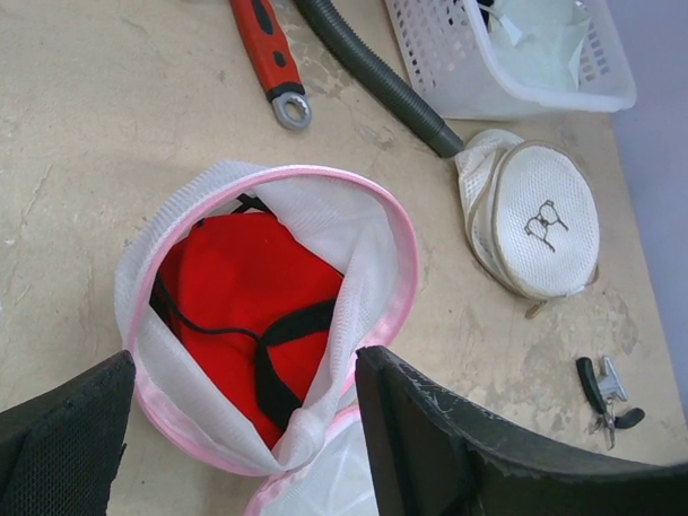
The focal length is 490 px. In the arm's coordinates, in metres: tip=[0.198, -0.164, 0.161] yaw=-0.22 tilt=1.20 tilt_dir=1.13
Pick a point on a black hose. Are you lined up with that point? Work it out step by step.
Black hose: at (385, 85)
Spot straight below the gripper: (168, 380)
Offset right in the picture ≈ 0.194 m
Offset up in the picture ≈ 0.273 m
Picture right, in the arm's axes = (cos(yaw), sin(yaw)) = (cos(-0.22), sin(-0.22)) = (0.976, -0.218)
Picture up, in the arm's axes = (-sin(yaw), cos(yaw)) = (0.218, 0.976)
Move = offset right × picture right + offset up × picture up = 0.194 × (0.976, -0.218) + 0.273 × (0.218, 0.976) = (0.249, 0.224) m
Goal = tip + move = (0.198, -0.164) + (0.249, 0.224) = (0.447, 0.060) m
Distance to move = √(0.249² + 0.224²) = 0.335 m
Lined up (within 0.02 m)? 0.335 ≥ 0.02, so no
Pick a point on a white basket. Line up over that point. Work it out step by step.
White basket: at (462, 81)
Spot straight below the gripper: (168, 380)
Offset right in the picture ≈ 0.235 m
Offset up in the picture ≈ 0.260 m
Picture right, in the arm's axes = (cos(yaw), sin(yaw)) = (cos(-0.22), sin(-0.22)) = (0.976, -0.218)
Picture up, in the arm's axes = (-sin(yaw), cos(yaw)) = (0.218, 0.976)
Move = offset right × picture right + offset up × picture up = 0.235 × (0.976, -0.218) + 0.260 × (0.218, 0.976) = (0.286, 0.203) m
Goal = tip + move = (0.198, -0.164) + (0.286, 0.203) = (0.484, 0.039) m
Distance to move = √(0.286² + 0.203²) = 0.351 m
Already lined up (within 0.02 m)? 0.351 ≥ 0.02, so no
